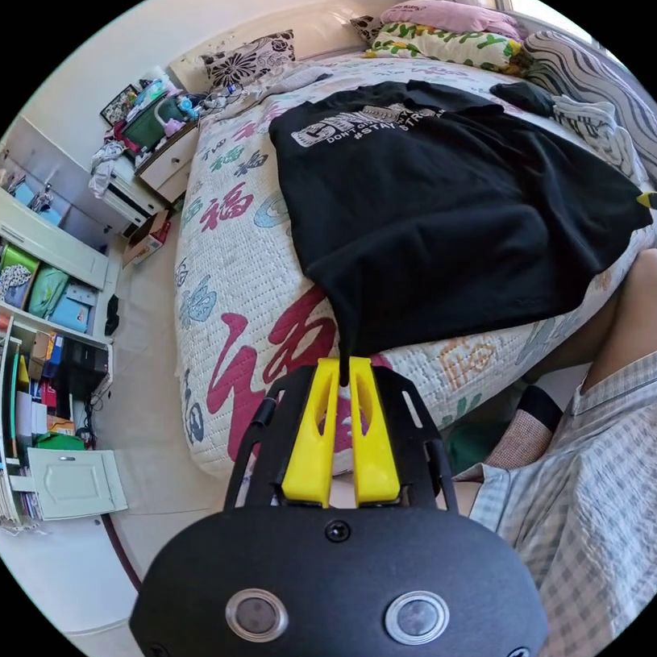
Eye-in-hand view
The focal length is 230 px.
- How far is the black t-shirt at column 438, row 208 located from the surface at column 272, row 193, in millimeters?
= 243
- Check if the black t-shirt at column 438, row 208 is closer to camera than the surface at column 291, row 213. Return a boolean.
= True
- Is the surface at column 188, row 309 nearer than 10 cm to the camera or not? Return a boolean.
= False
